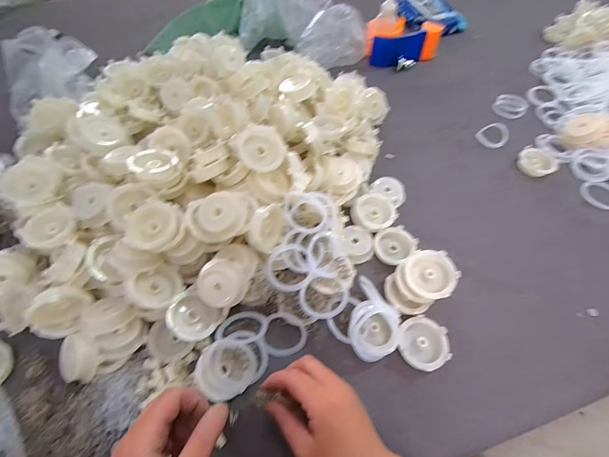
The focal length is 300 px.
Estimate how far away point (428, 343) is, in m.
0.32
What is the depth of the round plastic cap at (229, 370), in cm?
29.9
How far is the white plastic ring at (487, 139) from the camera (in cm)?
51.7
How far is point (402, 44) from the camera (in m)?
0.60
